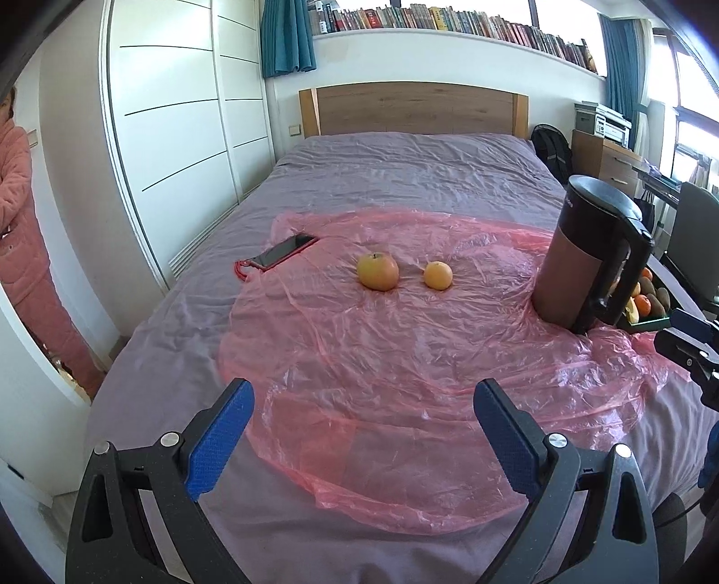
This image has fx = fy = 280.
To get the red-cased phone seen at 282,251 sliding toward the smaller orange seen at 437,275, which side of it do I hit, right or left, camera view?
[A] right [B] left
B
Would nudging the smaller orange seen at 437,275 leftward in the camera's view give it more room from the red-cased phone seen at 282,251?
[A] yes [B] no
B
